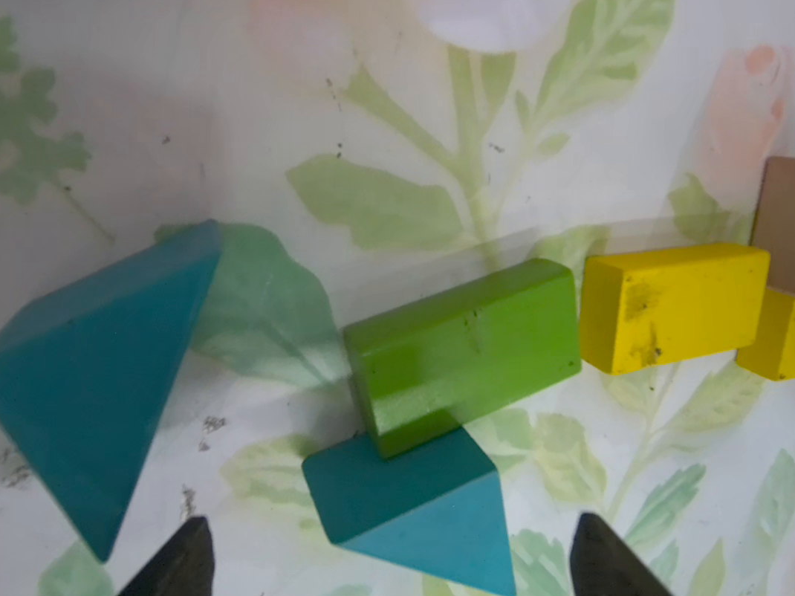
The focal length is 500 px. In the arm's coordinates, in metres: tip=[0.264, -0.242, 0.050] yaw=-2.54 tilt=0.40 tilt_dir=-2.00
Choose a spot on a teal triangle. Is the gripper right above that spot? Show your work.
Teal triangle: at (411, 522)
Going straight down, the gripper lands at: (357, 454)
Offset right in the image ≈ 0.009 m
Offset up in the image ≈ -0.007 m
Image right, in the arm's axes = (cos(yaw), sin(yaw)) = (cos(-2.54), sin(-2.54)) = (-0.824, -0.566)
Image up, in the arm's axes = (-sin(yaw), cos(yaw)) = (0.566, -0.824)
Move = offset right × image right + offset up × image up = 0.009 × (-0.824, -0.566) + (-0.007) × (0.566, -0.824) = (-0.011, 0.001) m
Goal = tip + move = (0.264, -0.242) + (-0.011, 0.001) = (0.253, -0.241) m
Distance to move = √((-0.011)² + 0.001²) = 0.011 m
Lined up (within 0.02 m)? 0.011 < 0.02, so yes
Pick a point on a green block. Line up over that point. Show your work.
Green block: at (463, 351)
Going straight down, the gripper lands at: (357, 454)
Offset right in the image ≈ 0.027 m
Offset up in the image ≈ 0.022 m
Image right, in the arm's axes = (cos(yaw), sin(yaw)) = (cos(-2.54), sin(-2.54)) = (-0.824, -0.566)
Image up, in the arm's axes = (-sin(yaw), cos(yaw)) = (0.566, -0.824)
Move = offset right × image right + offset up × image up = 0.027 × (-0.824, -0.566) + 0.022 × (0.566, -0.824) = (-0.010, -0.033) m
Goal = tip + move = (0.264, -0.242) + (-0.010, -0.033) = (0.254, -0.275) m
Distance to move = √((-0.010)² + (-0.033)²) = 0.034 m
Already lined up (within 0.02 m)? 0.034 ≥ 0.02, so no
